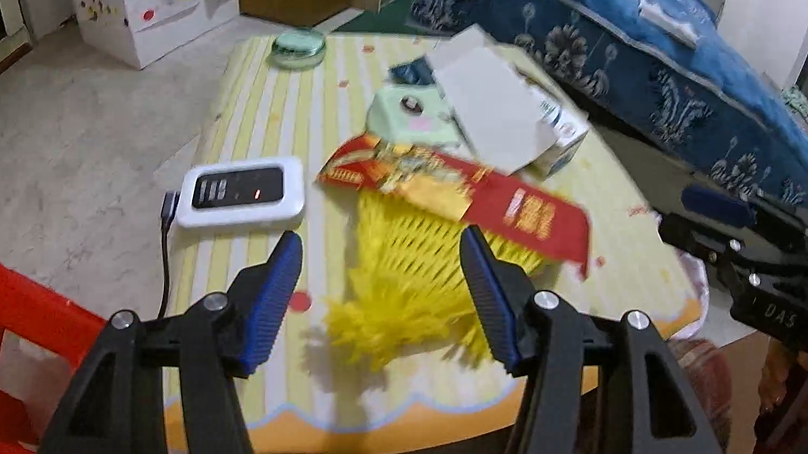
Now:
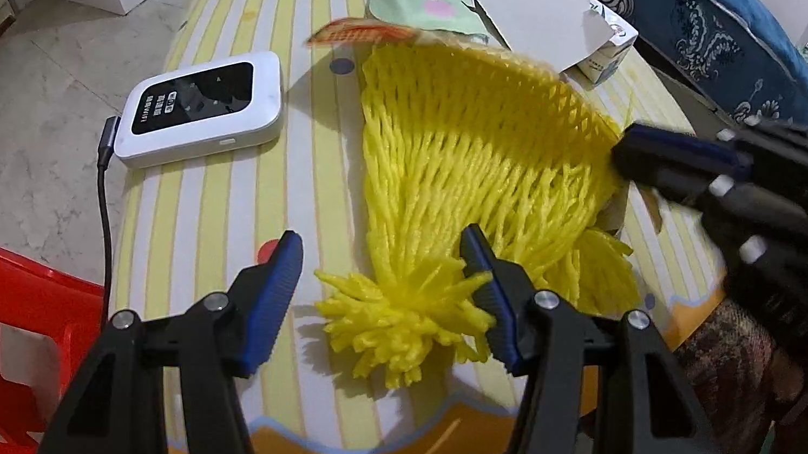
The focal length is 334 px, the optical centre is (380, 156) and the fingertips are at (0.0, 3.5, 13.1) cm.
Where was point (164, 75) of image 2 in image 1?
[212, 166]
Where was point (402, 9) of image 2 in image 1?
[392, 126]
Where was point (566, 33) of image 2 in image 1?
[521, 139]
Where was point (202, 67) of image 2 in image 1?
[243, 165]
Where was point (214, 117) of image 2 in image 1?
[256, 205]
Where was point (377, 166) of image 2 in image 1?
[365, 240]
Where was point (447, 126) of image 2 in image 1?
[415, 213]
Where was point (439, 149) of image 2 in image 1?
[407, 227]
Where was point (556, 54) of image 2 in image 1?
[510, 159]
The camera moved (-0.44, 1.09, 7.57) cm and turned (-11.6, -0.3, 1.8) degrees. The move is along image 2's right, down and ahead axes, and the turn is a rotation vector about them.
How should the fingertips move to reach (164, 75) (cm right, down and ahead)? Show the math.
Match in image 1: (212, 166)
Lens distortion: too large to triangulate
Depth by eye ≈ 16.0 cm
Right of the camera ≈ -12.4 cm
Down from the camera ≈ -4.7 cm
From the fingertips = (right, down, depth) − fingertips = (-12.4, -4.7, 16.0) − (0.0, 3.5, 13.1) = (-12.4, -8.2, 2.9) cm
Is that point where the fingertips would close? no
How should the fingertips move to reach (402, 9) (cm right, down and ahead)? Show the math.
Match in image 1: (392, 126)
Lens distortion: too large to triangulate
Depth by eye ≈ 20.9 cm
Right of the camera ≈ 1.5 cm
Down from the camera ≈ -9.9 cm
From the fingertips = (right, down, depth) − fingertips = (1.5, -9.9, 20.9) − (0.0, 3.5, 13.1) = (1.5, -13.4, 7.8) cm
Is that point where the fingertips would close? no
